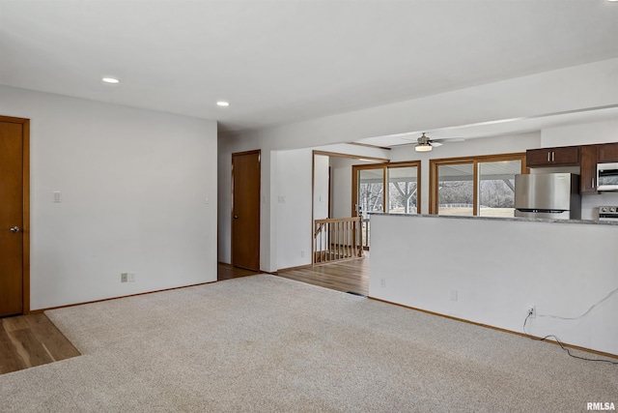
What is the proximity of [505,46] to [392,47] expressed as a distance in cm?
86

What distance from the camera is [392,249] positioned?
467cm

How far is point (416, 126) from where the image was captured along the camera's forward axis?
432cm

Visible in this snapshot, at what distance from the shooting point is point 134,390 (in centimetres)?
248

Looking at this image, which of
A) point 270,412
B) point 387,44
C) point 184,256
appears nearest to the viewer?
point 270,412

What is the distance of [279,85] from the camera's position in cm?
391

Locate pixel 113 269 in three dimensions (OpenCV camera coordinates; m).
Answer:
(-2.48, 0.80, 4.74)

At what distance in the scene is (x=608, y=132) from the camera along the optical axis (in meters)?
5.29

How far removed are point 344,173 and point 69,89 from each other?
6.76 meters

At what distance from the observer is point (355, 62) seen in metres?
3.23

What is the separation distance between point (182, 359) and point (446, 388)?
1.98m

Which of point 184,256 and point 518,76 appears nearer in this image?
point 518,76

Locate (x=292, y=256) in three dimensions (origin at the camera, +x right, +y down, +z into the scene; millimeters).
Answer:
(-308, 916, 6809)

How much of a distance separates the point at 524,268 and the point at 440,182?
4445mm

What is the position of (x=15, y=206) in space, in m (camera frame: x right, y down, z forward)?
(-3.18, 0.00, 4.05)

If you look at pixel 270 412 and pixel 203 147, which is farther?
pixel 203 147

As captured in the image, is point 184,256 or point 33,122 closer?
point 33,122

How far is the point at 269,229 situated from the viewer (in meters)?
6.29

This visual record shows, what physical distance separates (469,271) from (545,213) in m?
2.47

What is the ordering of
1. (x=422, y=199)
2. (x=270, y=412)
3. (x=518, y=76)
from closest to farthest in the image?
(x=270, y=412), (x=518, y=76), (x=422, y=199)

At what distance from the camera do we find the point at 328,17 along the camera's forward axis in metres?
2.46

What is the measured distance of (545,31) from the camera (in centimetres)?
261

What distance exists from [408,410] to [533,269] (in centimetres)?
210
